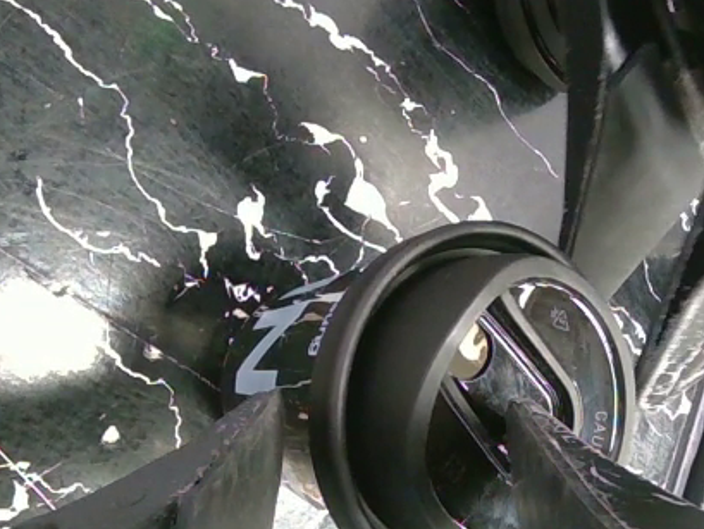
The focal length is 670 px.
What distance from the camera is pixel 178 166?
219mm

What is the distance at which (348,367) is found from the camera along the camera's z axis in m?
0.135

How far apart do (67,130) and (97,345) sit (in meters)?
0.062

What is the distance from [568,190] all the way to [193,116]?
12.0 cm

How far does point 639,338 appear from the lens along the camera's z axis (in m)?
0.357

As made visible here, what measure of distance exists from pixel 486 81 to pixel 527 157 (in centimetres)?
4.0

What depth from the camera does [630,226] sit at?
0.636 feet

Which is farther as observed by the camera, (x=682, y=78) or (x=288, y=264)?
(x=288, y=264)

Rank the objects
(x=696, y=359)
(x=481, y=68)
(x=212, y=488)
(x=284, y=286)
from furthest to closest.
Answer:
(x=481, y=68), (x=284, y=286), (x=696, y=359), (x=212, y=488)

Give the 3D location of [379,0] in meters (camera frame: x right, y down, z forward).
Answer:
(0.011, -0.102, 0.271)

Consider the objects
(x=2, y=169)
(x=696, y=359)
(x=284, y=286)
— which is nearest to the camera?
(x=696, y=359)

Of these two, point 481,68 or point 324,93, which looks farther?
point 481,68

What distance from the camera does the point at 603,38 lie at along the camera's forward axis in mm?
159

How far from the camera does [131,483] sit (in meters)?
0.093

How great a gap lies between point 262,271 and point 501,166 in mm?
129

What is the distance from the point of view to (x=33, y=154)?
19.6 centimetres

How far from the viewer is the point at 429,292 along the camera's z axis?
141 millimetres

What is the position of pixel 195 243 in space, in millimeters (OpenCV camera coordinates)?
(-49, -6, 220)

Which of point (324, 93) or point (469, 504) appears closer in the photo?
point (469, 504)

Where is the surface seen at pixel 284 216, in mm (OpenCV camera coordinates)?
(-23, -16, 239)

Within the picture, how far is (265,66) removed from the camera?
9.46 inches

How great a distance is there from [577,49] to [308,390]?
108mm

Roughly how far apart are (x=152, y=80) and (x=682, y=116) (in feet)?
0.513
